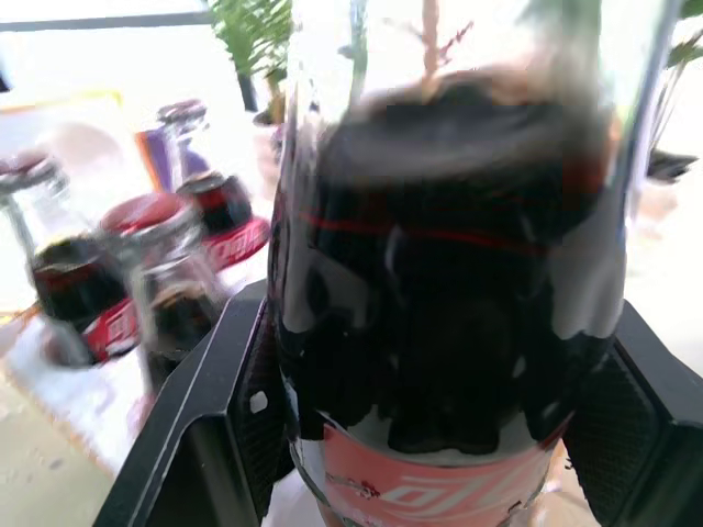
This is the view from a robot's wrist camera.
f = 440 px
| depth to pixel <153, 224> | 142 mm |
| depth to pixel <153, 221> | 143 mm |
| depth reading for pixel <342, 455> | 63 mm |
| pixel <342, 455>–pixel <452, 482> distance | 16 mm |
